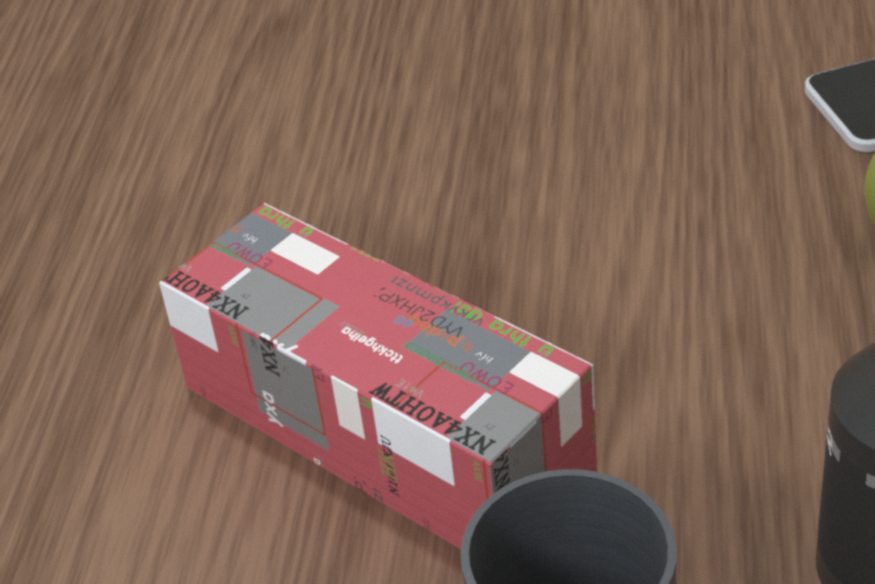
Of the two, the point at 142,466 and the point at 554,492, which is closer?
the point at 554,492

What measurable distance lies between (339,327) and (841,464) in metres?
0.228

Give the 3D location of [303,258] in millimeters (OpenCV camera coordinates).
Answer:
(-63, -15, 791)

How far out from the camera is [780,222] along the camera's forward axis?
2.915 feet

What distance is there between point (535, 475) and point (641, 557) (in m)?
0.052

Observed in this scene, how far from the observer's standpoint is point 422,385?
72.2cm

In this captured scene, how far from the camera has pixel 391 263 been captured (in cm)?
89.2

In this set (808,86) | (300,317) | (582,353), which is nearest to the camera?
(300,317)

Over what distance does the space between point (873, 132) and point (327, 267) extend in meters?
0.329

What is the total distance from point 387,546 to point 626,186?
0.272 m

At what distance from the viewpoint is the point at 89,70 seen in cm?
105.4

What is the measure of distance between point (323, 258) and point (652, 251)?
188 mm

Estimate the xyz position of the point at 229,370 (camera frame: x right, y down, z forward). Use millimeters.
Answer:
(-97, 36, 792)

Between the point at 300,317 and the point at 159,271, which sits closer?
the point at 300,317

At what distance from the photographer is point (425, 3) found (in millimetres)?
1078

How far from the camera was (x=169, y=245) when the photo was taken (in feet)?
3.017

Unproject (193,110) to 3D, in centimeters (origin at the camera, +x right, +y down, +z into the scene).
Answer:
(-14.5, -10.8, 101.2)

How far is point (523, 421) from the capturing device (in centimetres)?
70.1

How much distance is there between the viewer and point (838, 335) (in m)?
0.822

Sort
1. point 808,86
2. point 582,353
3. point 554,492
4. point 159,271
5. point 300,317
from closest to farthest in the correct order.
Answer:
point 554,492
point 300,317
point 582,353
point 159,271
point 808,86

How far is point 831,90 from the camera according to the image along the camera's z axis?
3.138ft

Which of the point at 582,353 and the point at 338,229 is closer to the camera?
the point at 582,353

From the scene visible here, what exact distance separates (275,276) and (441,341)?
92 millimetres
